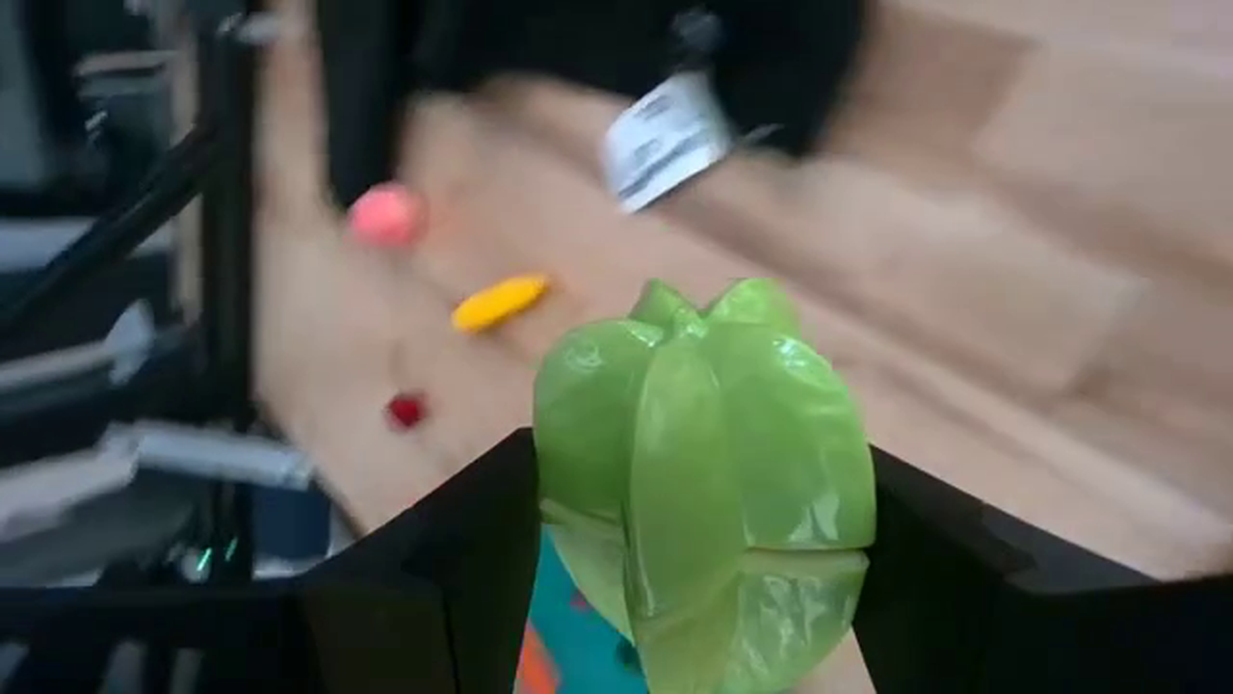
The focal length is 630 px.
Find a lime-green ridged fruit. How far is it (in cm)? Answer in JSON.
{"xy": [704, 450], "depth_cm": 8.6}
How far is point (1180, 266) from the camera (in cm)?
15.0
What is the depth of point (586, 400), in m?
0.093
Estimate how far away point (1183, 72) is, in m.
0.143
